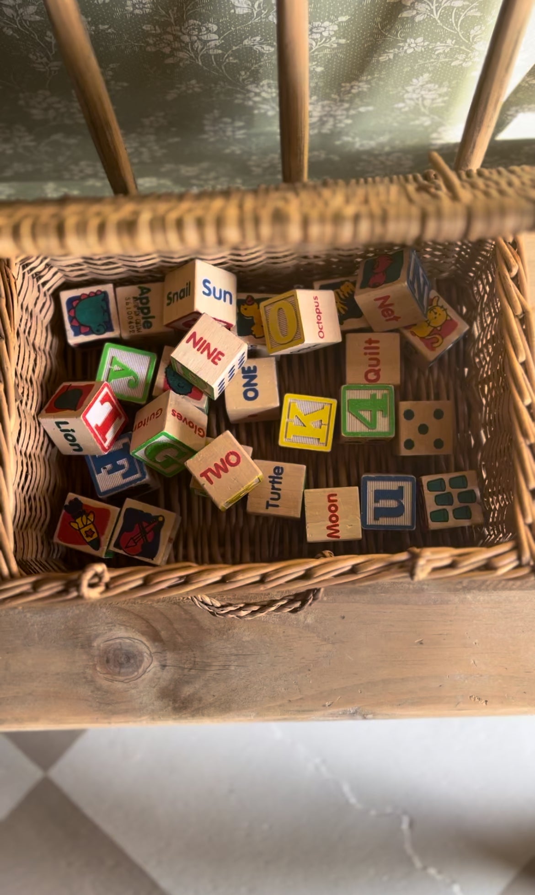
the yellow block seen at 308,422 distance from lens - 530 mm
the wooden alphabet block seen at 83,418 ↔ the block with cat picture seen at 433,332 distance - 244 mm
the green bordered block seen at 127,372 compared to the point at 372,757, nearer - The green bordered block seen at 127,372
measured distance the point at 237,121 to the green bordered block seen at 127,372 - 224 mm
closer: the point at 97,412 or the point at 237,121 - The point at 97,412
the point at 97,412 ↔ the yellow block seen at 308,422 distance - 143 mm
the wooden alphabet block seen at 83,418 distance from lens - 489 mm
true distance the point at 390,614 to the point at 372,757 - 279 mm
